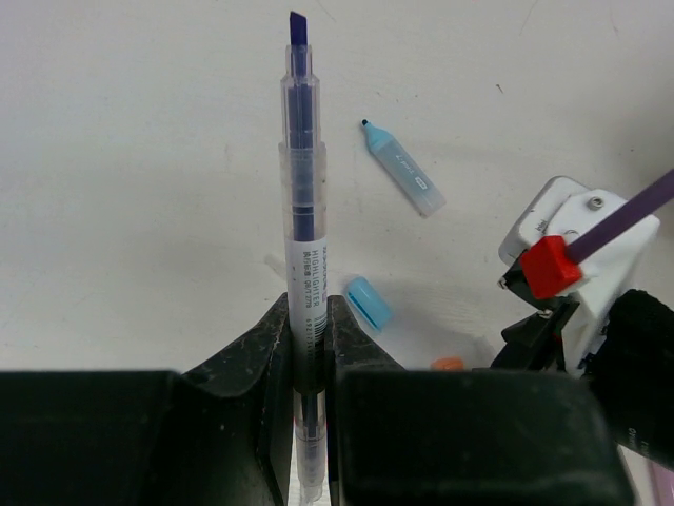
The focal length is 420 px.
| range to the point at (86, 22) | 35.5cm. |
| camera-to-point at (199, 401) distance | 4.1cm. |
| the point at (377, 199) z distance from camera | 35.9cm. |
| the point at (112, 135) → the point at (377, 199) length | 22.6cm. |
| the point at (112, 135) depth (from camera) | 33.6cm. |
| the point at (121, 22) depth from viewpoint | 36.1cm. |
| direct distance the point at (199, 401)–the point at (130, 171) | 33.6cm. |
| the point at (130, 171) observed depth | 33.1cm. |
